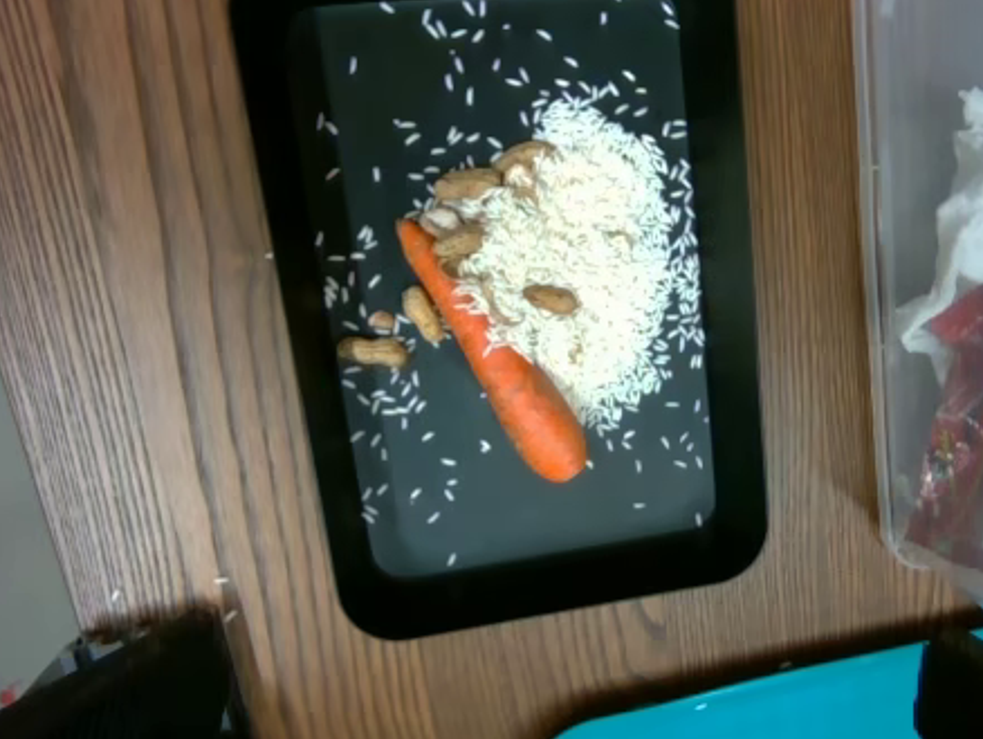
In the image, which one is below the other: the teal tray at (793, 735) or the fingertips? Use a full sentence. The teal tray at (793, 735) appears below the fingertips in the image.
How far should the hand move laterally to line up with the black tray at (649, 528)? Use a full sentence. The sideways correction needed to align the end effector with the black tray at (649, 528) is 3.7 cm to the right.
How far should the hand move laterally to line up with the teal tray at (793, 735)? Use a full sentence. The sideways correction needed to align the end effector with the teal tray at (793, 735) is 11.8 cm to the right.
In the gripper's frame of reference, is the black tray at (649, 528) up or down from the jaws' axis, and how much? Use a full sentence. The gripper's vertical error to the black tray at (649, 528), expressed in its own frame, is 14.0 cm down.
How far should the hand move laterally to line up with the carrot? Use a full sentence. The sideways correction needed to align the end effector with the carrot is 1.5 cm to the left.
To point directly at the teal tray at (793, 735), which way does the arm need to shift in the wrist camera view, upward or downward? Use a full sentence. Going by the hand-eye camera, the hand must shift toward the teal tray at (793, 735) down.
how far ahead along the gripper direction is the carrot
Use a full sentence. Along the gripper's pointing direction, the carrot lies ahead of the fingertips by 20.5 cm.
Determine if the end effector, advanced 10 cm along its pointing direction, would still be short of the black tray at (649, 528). Yes.
